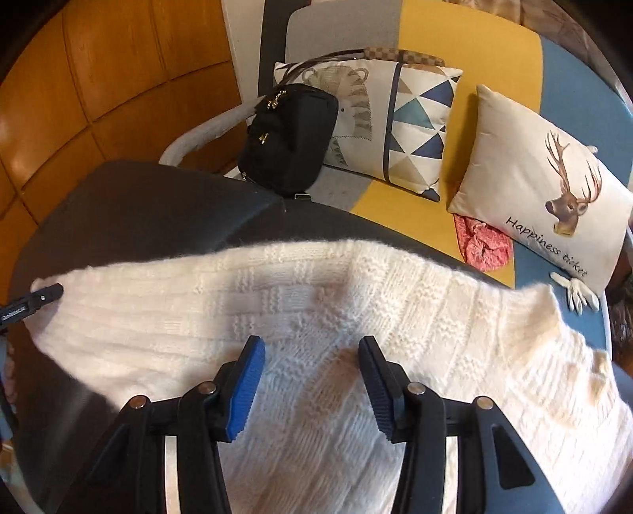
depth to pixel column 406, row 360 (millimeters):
110
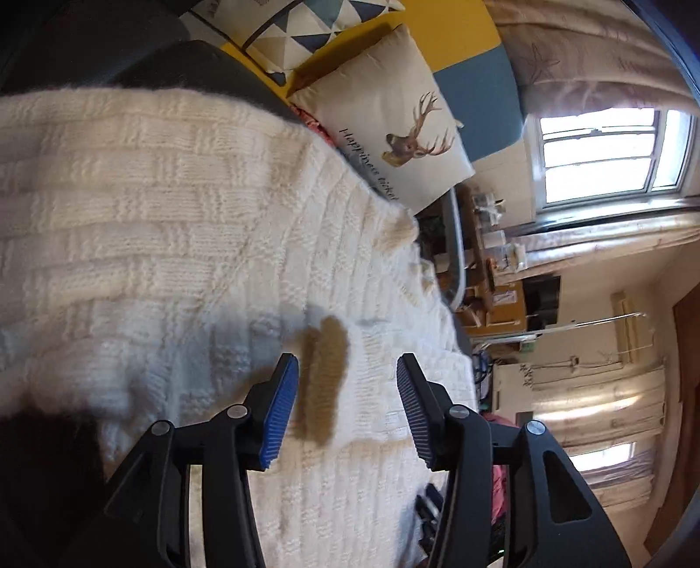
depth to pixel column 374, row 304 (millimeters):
208
